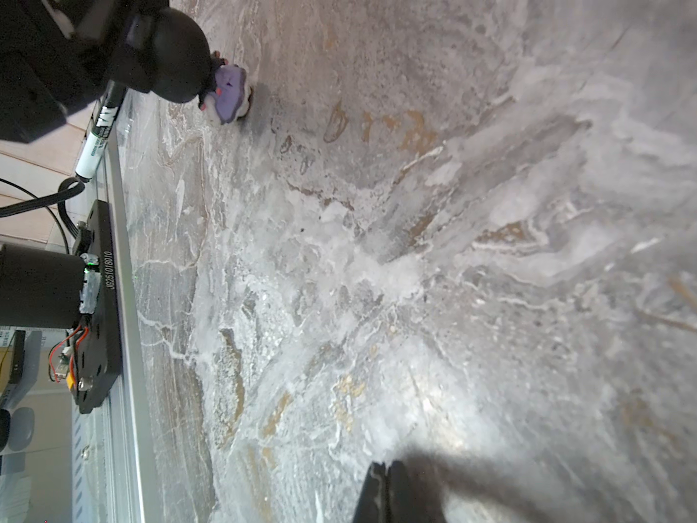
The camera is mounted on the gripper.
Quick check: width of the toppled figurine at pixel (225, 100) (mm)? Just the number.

25

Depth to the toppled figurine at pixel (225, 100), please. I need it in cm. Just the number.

17.7

